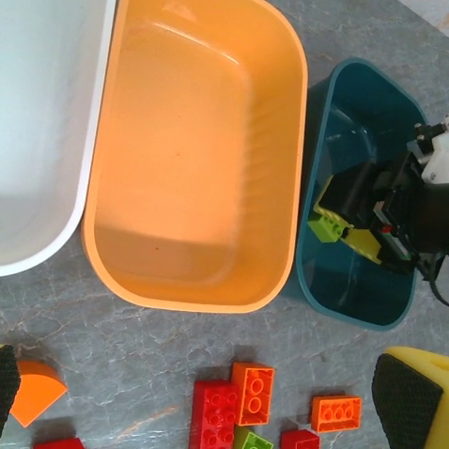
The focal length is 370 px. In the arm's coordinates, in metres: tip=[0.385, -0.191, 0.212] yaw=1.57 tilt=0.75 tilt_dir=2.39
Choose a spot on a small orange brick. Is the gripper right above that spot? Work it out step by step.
Small orange brick: pixel (337, 412)
Spot straight below the gripper: (51, 294)
Gap right in the image: about 0.283 m
Gap up in the image: about -0.142 m
Image right, in the arm's axes = (cos(yaw), sin(yaw)) = (cos(1.57), sin(1.57)) = (0.001, 1.000)
Image up, in the arm's axes = (-sin(yaw), cos(yaw)) = (-1.000, 0.001)
Move = gap right * image right + gap up * image up = 0.283 * (0.001, 1.000) + (-0.142) * (-1.000, 0.001) = (0.142, 0.283) m
New position = tip + move = (0.385, -0.191) + (0.142, 0.283) = (0.527, 0.092) m
Length of the move = sqrt(0.142^2 + 0.283^2) = 0.317 m
Lined up (within 0.02 m)? 0.317 >= 0.02, so no
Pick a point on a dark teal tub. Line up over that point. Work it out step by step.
Dark teal tub: pixel (364, 113)
Spot straight below the gripper: (51, 294)
Gap right in the image: about 0.333 m
Gap up in the image: about 0.183 m
Image right, in the arm's axes = (cos(yaw), sin(yaw)) = (cos(1.57), sin(1.57)) = (0.001, 1.000)
Image up, in the arm's axes = (-sin(yaw), cos(yaw)) = (-1.000, 0.001)
Move = gap right * image right + gap up * image up = 0.333 * (0.001, 1.000) + 0.183 * (-1.000, 0.001) = (-0.183, 0.333) m
New position = tip + move = (0.385, -0.191) + (-0.183, 0.333) = (0.202, 0.142) m
Length of the move = sqrt((-0.183)^2 + 0.333^2) = 0.380 m
Lined up before the move (within 0.02 m)? 0.380 >= 0.02, so no
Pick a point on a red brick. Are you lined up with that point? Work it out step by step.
Red brick: pixel (217, 414)
Spot straight below the gripper: (51, 294)
Gap right in the image: about 0.124 m
Gap up in the image: about -0.104 m
Image right, in the arm's axes = (cos(yaw), sin(yaw)) = (cos(1.57), sin(1.57)) = (0.001, 1.000)
Image up, in the arm's axes = (-sin(yaw), cos(yaw)) = (-1.000, 0.001)
Move = gap right * image right + gap up * image up = 0.124 * (0.001, 1.000) + (-0.104) * (-1.000, 0.001) = (0.104, 0.124) m
New position = tip + move = (0.385, -0.191) + (0.104, 0.124) = (0.489, -0.067) m
Length of the move = sqrt(0.104^2 + 0.124^2) = 0.162 m
Lined up (within 0.02 m)? 0.162 >= 0.02, so no
